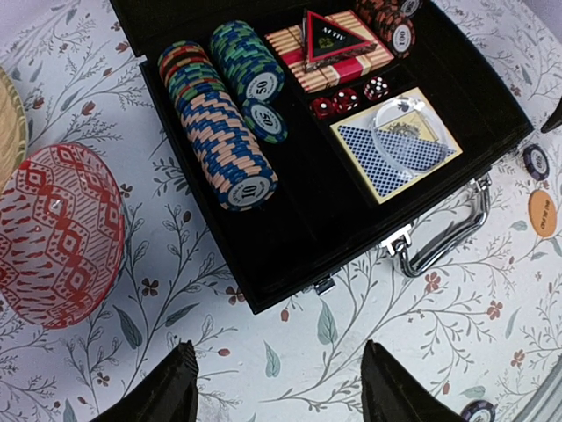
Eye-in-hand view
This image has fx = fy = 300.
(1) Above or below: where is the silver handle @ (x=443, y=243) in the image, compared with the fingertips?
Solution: above
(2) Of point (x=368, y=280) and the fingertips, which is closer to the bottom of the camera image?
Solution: the fingertips
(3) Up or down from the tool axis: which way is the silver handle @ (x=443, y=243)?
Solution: down
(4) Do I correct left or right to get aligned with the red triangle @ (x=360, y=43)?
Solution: right
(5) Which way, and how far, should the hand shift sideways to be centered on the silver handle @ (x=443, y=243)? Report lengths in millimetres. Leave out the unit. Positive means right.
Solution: +129
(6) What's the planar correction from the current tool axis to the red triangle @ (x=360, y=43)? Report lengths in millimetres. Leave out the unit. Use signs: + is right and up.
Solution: +65, +115
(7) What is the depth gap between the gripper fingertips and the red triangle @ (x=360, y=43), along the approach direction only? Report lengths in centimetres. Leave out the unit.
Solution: 18.3
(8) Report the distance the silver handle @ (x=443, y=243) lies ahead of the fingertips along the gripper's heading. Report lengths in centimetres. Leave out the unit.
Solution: 11.5
